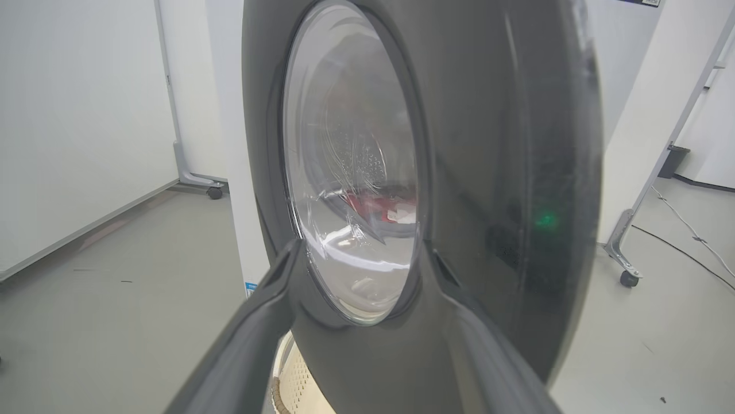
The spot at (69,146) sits 0.74 m from the camera.
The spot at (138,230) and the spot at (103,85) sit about 0.46 m from each other.
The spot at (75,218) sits 0.80 m from the camera.
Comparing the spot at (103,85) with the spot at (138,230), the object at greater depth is the spot at (138,230).
